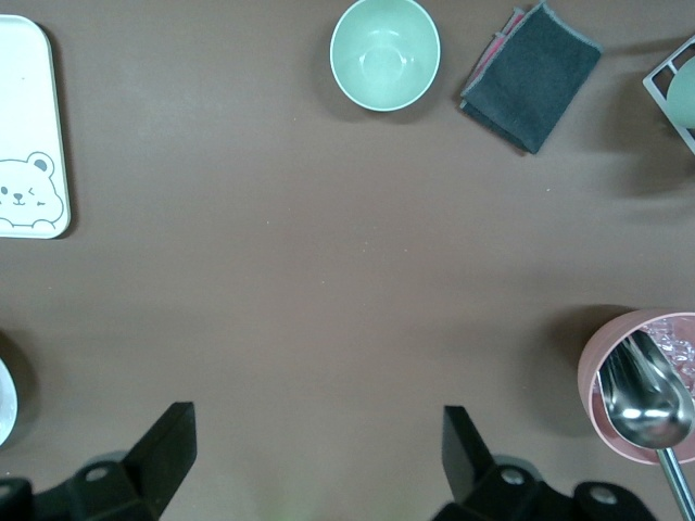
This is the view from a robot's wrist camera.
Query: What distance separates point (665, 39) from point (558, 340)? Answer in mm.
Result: Roughly 385 millimetres.
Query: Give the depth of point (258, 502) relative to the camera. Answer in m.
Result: Roughly 0.633 metres.
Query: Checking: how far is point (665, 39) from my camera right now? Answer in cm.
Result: Roughly 48.8 centimetres.
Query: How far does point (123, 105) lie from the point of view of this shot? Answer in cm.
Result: Roughly 52.0 centimetres.
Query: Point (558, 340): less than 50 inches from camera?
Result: Yes.
